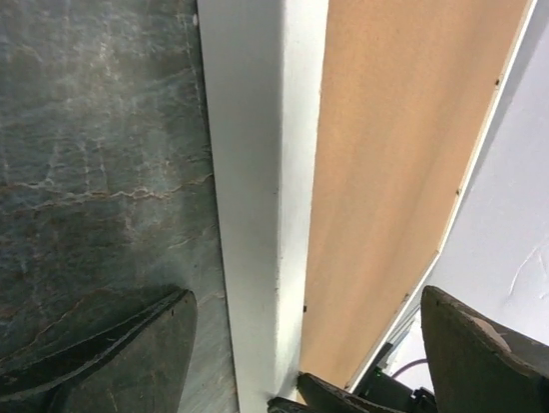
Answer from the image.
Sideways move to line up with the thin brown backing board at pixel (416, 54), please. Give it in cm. right 5.9
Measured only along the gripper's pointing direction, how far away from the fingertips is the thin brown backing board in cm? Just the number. 13.8
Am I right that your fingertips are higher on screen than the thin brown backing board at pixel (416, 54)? no
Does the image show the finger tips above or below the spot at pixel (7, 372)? above
